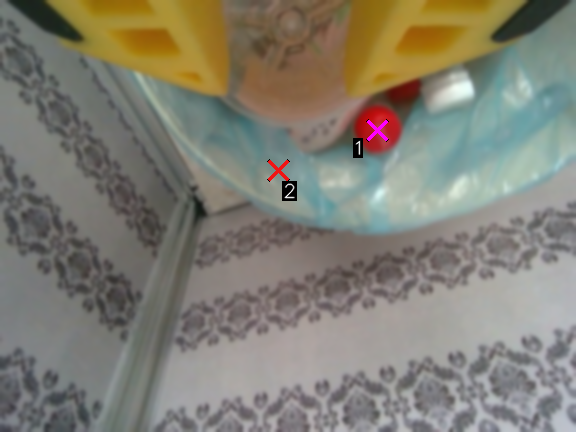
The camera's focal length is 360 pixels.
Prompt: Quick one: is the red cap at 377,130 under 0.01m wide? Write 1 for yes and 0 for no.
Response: 0

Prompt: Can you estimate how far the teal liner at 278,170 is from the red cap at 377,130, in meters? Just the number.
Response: 0.073

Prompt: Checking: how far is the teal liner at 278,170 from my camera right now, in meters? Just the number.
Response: 0.220

